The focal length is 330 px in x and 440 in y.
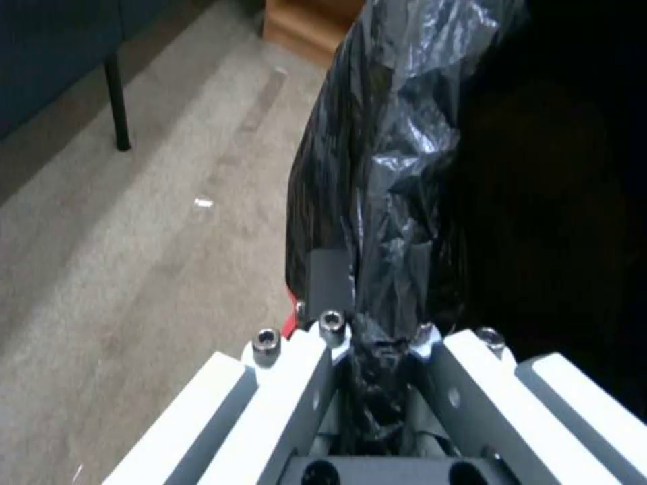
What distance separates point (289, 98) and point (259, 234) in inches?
17.00

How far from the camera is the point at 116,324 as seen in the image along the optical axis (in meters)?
0.52

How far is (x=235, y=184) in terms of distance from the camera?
75.2cm

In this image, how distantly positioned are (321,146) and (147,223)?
1.993ft

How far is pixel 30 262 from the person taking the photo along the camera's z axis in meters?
0.53

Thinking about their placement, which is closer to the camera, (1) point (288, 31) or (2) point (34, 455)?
(2) point (34, 455)

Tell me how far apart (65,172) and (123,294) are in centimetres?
24.9

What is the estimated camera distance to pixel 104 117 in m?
0.73

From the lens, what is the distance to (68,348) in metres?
0.48

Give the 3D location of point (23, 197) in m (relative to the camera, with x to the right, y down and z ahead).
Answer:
(-0.526, -0.057, 0.577)

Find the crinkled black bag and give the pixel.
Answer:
[385, 190]

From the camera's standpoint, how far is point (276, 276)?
2.153ft

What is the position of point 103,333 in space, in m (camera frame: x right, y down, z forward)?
(-0.339, 0.109, 0.508)

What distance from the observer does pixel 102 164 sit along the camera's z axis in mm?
667

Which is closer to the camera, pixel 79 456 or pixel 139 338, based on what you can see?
pixel 79 456

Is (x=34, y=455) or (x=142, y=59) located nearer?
(x=34, y=455)

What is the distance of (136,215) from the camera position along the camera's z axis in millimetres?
630

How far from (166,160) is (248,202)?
0.19 metres
